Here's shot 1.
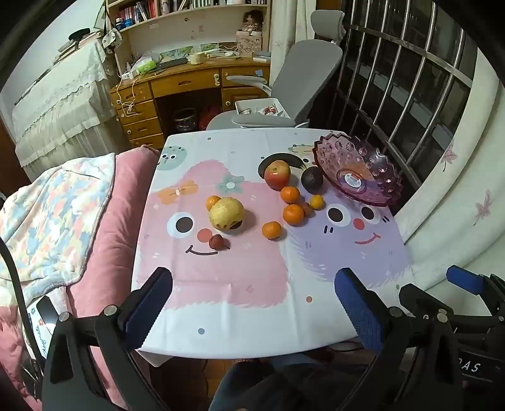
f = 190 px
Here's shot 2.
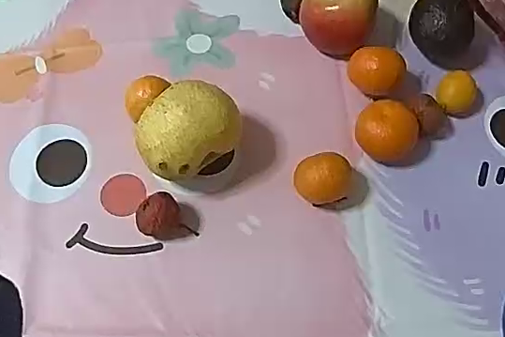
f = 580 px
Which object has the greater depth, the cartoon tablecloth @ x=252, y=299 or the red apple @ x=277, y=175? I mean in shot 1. red apple
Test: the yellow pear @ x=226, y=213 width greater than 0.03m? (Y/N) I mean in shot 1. Y
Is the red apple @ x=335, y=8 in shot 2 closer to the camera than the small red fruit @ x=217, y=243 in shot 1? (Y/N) N
